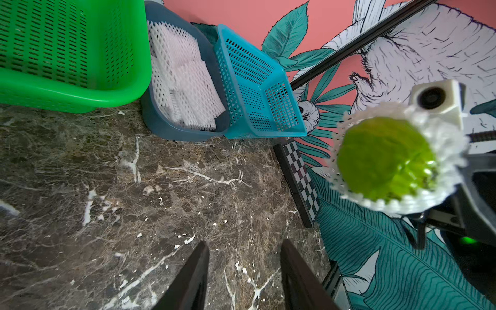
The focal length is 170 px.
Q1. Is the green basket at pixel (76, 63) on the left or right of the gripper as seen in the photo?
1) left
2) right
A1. 1) left

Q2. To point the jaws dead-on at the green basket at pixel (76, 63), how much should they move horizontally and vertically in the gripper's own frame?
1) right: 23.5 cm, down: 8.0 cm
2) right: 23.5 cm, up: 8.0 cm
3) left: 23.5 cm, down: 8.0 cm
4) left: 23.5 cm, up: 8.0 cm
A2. 4) left: 23.5 cm, up: 8.0 cm

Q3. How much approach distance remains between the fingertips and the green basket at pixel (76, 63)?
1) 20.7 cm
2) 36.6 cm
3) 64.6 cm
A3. 1) 20.7 cm

